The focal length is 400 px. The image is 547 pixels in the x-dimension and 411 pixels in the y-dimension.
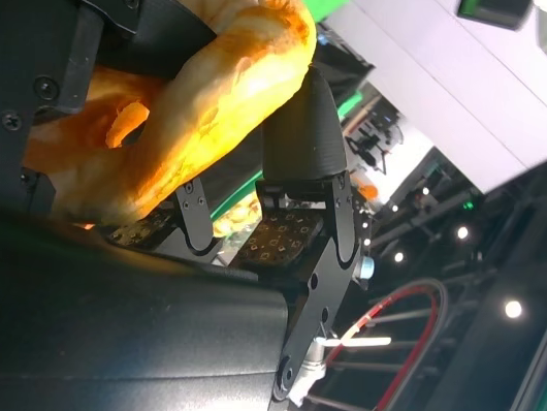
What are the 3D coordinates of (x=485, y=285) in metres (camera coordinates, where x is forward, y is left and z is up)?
(4.287, -2.320, -0.875)

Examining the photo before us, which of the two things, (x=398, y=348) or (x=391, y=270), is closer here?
(x=398, y=348)

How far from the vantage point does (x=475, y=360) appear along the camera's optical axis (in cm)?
357.1

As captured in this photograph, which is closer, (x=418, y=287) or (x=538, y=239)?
(x=538, y=239)

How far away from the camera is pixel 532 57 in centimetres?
203.4

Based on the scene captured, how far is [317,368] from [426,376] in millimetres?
2993

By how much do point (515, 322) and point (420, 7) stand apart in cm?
289.0

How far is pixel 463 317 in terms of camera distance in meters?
4.225

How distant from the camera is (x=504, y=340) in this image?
3.507 metres

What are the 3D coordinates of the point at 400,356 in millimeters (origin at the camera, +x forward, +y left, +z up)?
(4681, -1500, -1778)

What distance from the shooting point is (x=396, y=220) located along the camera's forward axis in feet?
20.561

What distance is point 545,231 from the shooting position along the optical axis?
13.391 feet

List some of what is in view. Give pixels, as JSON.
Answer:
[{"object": "bread", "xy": [227, 60]}]

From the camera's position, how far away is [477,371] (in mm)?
3477

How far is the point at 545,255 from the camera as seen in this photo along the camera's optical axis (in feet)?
12.627

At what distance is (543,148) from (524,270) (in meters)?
2.066

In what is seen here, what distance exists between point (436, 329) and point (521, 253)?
1236 millimetres

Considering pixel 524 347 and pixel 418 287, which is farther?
pixel 418 287
